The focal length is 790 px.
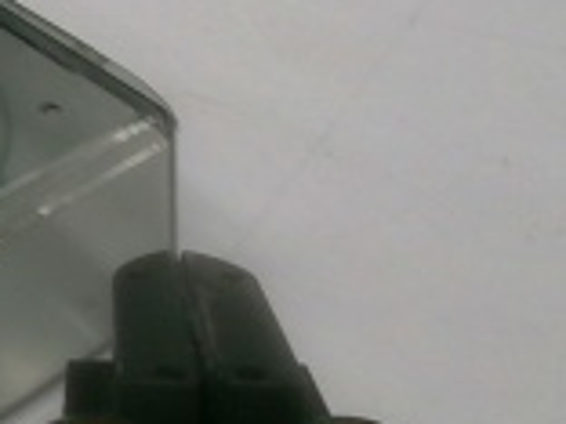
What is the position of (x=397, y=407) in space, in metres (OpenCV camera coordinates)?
(0.021, 0.038, 0.155)

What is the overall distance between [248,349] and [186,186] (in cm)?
11.8

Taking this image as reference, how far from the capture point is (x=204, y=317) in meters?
0.09

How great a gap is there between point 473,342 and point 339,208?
1.81 inches

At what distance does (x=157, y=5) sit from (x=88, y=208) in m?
0.14

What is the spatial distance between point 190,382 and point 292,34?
19.1 centimetres

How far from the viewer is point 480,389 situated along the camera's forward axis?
161 millimetres

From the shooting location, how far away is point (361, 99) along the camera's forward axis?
230 mm

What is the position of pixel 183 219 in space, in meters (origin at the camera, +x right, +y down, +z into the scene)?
(-0.024, 0.002, 0.190)

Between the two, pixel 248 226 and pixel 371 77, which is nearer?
pixel 248 226

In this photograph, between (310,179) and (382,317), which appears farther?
(310,179)

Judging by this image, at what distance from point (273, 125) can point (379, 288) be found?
0.204ft

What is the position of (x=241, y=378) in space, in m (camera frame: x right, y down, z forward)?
(-0.004, 0.017, 0.079)

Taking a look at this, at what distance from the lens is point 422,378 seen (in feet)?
0.53

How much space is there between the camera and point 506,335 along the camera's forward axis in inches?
6.72

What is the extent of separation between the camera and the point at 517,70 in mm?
243

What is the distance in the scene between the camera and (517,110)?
0.23 m

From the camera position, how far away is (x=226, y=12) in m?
0.26

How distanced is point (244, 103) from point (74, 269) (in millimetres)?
97

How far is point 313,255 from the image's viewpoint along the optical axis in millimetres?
184

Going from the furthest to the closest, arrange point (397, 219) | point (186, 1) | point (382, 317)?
point (186, 1) > point (397, 219) > point (382, 317)

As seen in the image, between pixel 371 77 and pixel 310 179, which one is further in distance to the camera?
pixel 371 77

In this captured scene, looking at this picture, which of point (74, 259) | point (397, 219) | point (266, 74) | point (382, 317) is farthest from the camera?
point (266, 74)
